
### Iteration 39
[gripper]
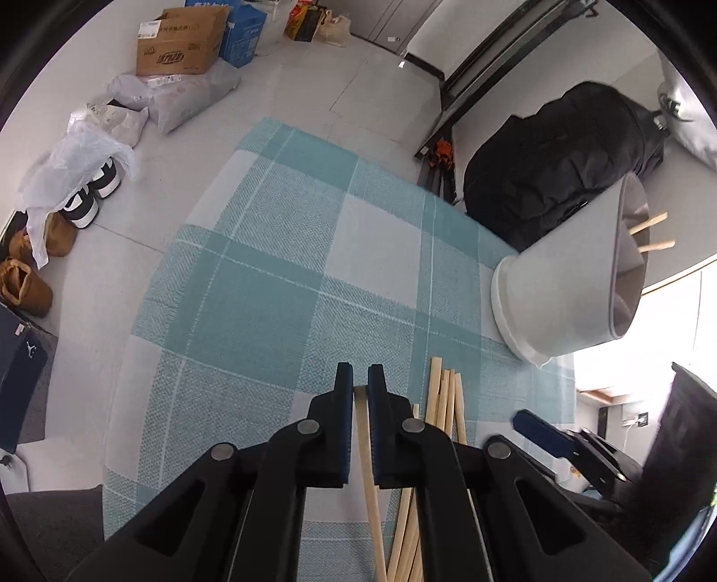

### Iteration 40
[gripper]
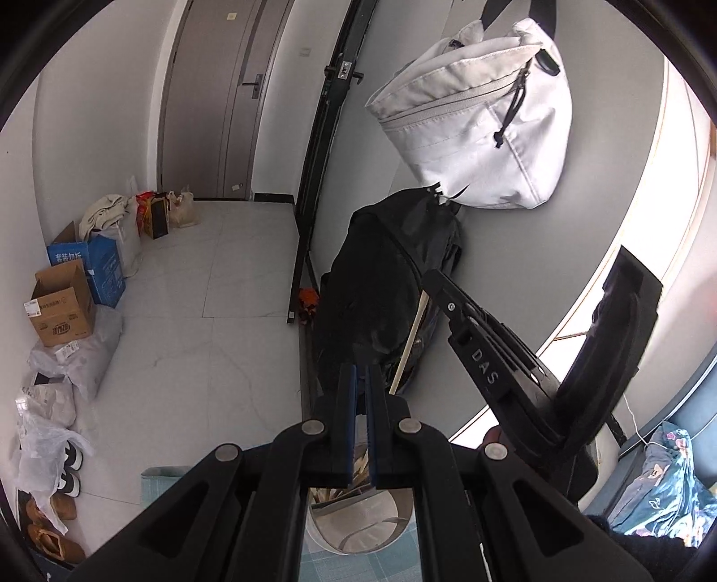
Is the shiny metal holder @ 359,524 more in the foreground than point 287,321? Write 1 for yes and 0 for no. 1
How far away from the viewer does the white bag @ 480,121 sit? around 193 mm
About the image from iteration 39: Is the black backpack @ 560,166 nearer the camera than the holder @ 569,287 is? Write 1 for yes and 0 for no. 0
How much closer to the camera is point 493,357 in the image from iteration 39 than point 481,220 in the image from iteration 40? 164 mm
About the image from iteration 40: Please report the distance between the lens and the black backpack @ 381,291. around 401 mm
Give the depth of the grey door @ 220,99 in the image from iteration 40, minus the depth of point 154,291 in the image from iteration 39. 1328 mm
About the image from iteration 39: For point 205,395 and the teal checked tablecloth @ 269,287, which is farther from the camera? the teal checked tablecloth @ 269,287
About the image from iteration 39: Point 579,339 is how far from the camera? around 163 mm
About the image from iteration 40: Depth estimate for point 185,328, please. around 963 mm
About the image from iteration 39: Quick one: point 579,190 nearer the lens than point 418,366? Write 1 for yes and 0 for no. 0
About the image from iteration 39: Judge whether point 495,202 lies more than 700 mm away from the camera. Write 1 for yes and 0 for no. 0
